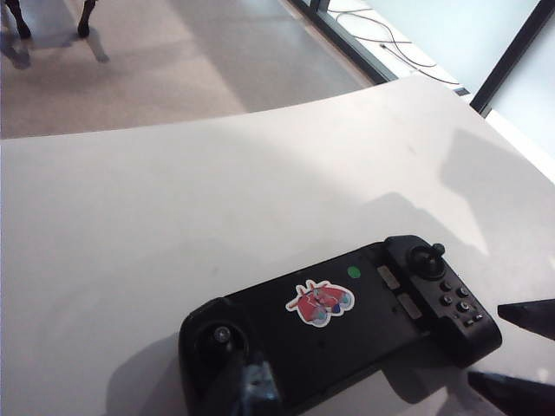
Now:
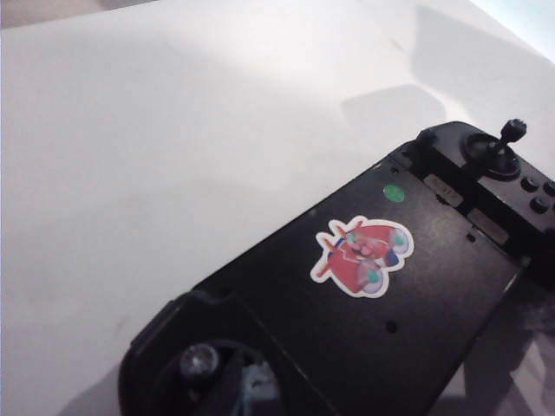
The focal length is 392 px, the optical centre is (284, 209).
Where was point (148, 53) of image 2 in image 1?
[250, 141]
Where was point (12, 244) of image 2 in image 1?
[174, 226]
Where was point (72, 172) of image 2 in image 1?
[203, 199]
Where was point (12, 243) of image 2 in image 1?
[174, 226]
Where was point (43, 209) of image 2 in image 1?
[189, 213]
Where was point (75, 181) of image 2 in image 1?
[204, 203]
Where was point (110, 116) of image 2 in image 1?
[225, 173]
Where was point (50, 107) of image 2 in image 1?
[198, 165]
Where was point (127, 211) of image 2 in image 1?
[226, 221]
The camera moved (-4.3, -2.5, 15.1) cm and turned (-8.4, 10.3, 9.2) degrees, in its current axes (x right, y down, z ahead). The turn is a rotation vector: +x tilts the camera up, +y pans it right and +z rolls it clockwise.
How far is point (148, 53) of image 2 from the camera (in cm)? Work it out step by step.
Same point in image 1: (250, 141)
Lens distortion: small
Without the rotation = (250, 141) rotated by (8.4, -10.3, -9.2) degrees = (158, 89)
Parallax in y = 89 - 53 = 36 px
Pixels from centre = 89 - 209 = -120 px
Depth = (focal length × move down - pixels from centre × move ahead) / parallax = (392 × (-2.5) - (-120) × 15.1) / 36 = (-980 - (-1812)) / 36 = 832 / 36 = 23.1 cm
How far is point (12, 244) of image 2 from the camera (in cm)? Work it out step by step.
Same point in image 1: (174, 226)
Lens distortion: small
Without the rotation = (174, 226) rotated by (8.4, -10.3, -9.2) degrees = (93, 192)
Parallax in x = 93 - 12 = 81 px
Pixels from centre = 93 - 284 = -191 px
Depth = (focal length × move right - pixels from centre × move ahead) / parallax = (392 × (-4.3) - (-191) × 15.1) / 81 = (-1685.6 - (-2884.1)) / 81 = 1198.5 / 81 = 14.8 cm
